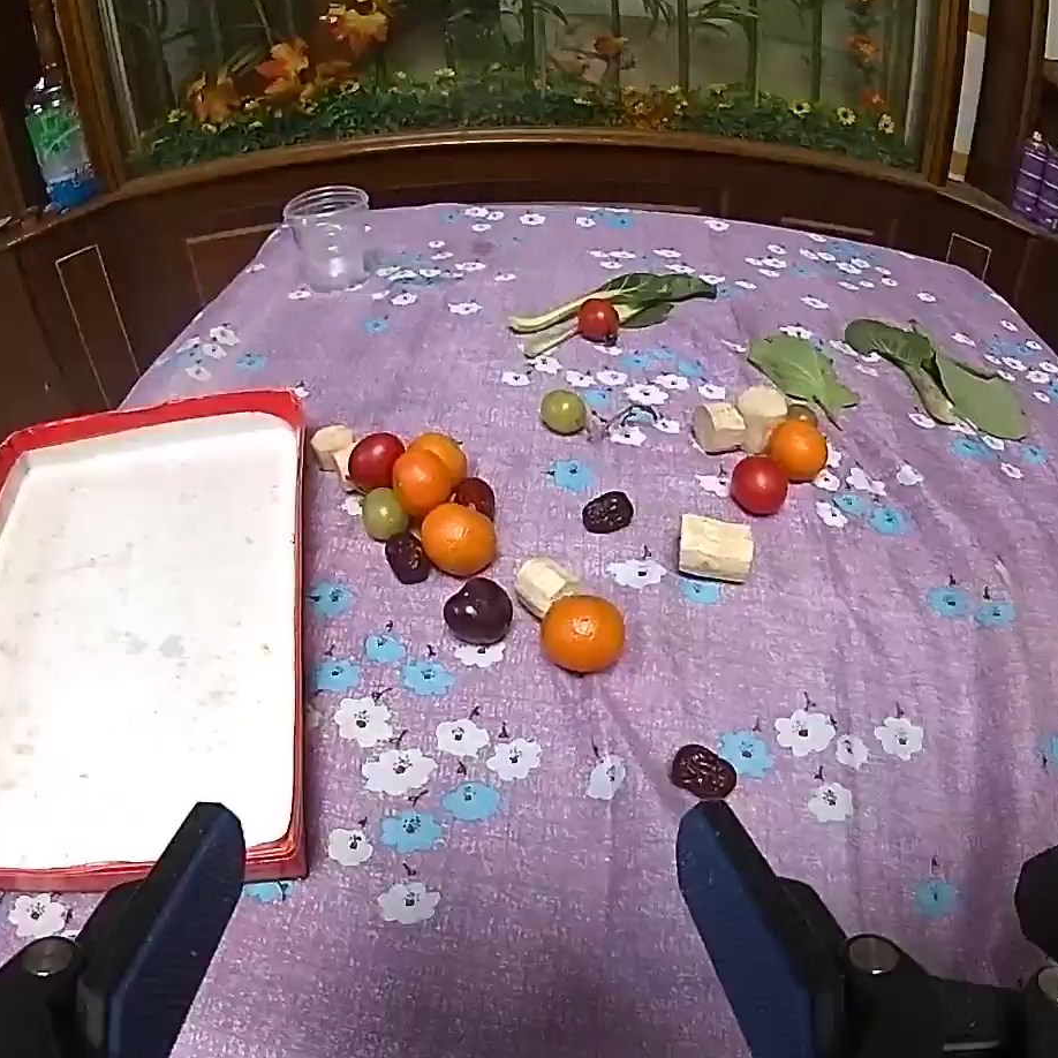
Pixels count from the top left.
How wide should I open the fingers to get around the orange @ (581, 630) (m)? Answer: 0.035 m
Work out how far the orange @ (581, 630) is from the camera's viewpoint. Measure in m. Answer: 0.289 m
Between the orange @ (581, 630) and the tray @ (106, 651), how far is it (m)? Answer: 0.226 m
Compute the depth of the tray in camera coordinates. Measure in m. Answer: 0.320 m
